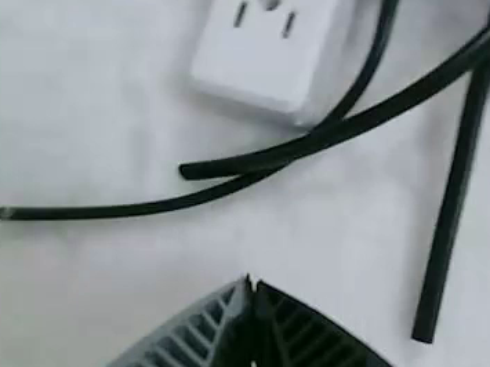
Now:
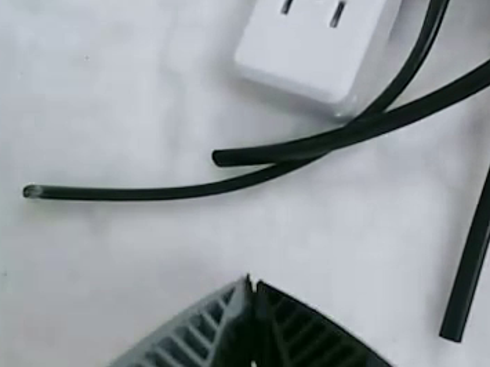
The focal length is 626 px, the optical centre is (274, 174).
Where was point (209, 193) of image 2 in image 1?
[178, 207]
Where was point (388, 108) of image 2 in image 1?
[347, 115]
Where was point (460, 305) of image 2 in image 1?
[430, 307]
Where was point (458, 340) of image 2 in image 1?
[430, 341]
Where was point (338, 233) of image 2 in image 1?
[306, 241]
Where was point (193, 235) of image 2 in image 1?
[163, 251]
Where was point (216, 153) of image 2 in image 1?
[182, 167]
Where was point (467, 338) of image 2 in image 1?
[438, 339]
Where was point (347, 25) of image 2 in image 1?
[298, 35]
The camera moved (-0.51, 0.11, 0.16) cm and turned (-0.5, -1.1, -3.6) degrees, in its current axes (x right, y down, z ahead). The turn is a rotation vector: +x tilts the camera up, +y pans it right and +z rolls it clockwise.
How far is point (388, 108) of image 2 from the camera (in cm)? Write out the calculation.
Same point in image 1: (347, 115)
Lens distortion: small
Corrected for the turn = (347, 115) rotated by (0.5, 1.1, 3.6) degrees = (363, 114)
Disparity in x = 363 - 388 = -25 px
Pixels from centre = 363 - 274 = 89 px
Depth = (focal length * move right - pixels from centre * move ahead) / disparity = (626 * (-0.51) - 89 * 0.16) / (-25) = (-319.26 - 14.24) / (-25) = -333.5 / (-25) = 13.3 cm
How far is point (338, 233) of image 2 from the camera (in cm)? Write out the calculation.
Same point in image 1: (306, 241)
Lens distortion: small
Corrected for the turn = (306, 241) rotated by (0.5, 1.1, 3.6) degrees = (314, 238)
Disparity in x = 314 - 338 = -24 px
Pixels from centre = 314 - 274 = 40 px
Depth = (focal length * move right - pixels from centre * move ahead) / disparity = (626 * (-0.51) - 40 * 0.16) / (-24) = (-319.26 - 6.4) / (-24) = -325.66 / (-24) = 13.6 cm
